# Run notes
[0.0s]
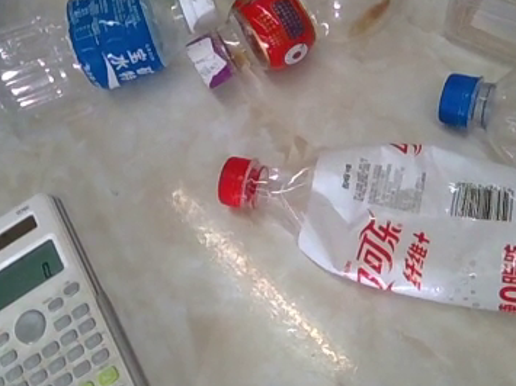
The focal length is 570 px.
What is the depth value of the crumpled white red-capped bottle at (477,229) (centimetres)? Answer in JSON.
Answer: {"value_cm": 28}
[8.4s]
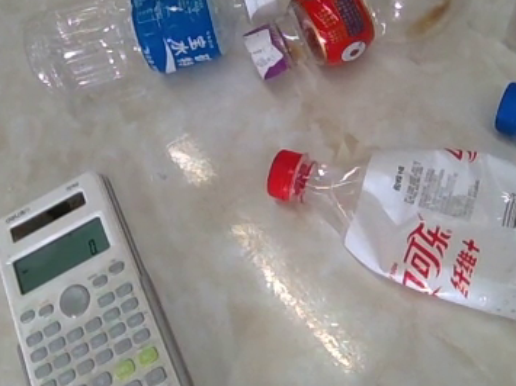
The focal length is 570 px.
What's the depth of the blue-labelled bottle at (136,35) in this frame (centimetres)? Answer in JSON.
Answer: {"value_cm": 35}
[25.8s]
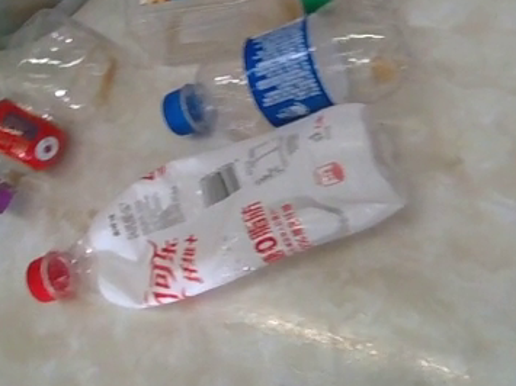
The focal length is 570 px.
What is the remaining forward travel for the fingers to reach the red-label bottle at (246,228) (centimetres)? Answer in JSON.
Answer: {"value_cm": 18}
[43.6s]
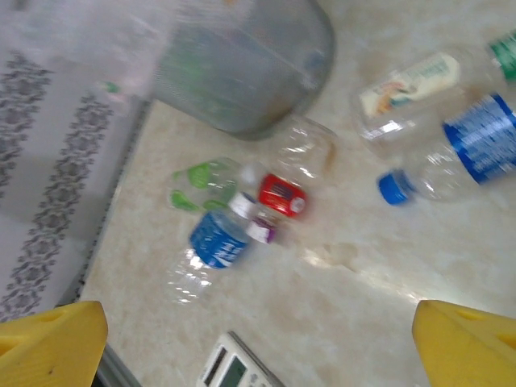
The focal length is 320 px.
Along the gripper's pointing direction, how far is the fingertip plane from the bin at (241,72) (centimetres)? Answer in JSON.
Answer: {"value_cm": 28}
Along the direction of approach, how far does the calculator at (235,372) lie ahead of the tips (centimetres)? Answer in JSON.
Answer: {"value_cm": 16}
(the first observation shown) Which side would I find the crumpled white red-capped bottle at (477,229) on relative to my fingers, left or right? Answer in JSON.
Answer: {"value": "right"}
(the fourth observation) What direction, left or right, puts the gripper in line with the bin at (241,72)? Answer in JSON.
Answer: {"value": "left"}
